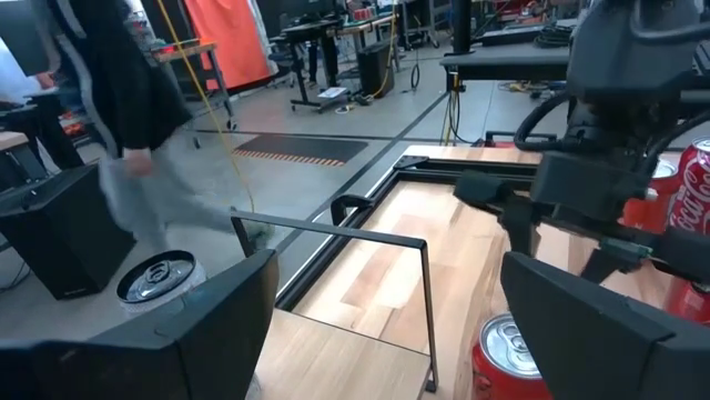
(1) Give me the range from the camera to the point at [233, 260]. Report lengths in feet.
Solution: 7.0 feet.
(2) Estimate how far from the lens the point at [27, 210] is. Report lengths in feet.
Solution: 5.7 feet.
(3) Give me the range from the camera to the point at [313, 37]. Report lengths in feet.
Solution: 13.8 feet.
(4) What's the distance to the point at [488, 65] from the camera position? Report lengths in feet.
Solution: 3.2 feet.
(5) the point at [31, 112] further than 19 feet from cam
(Y/N)
Solution: N.
(6) Tell me: the point at [206, 137] or the point at [432, 72], which is nearer the camera?
Solution: The point at [206, 137].
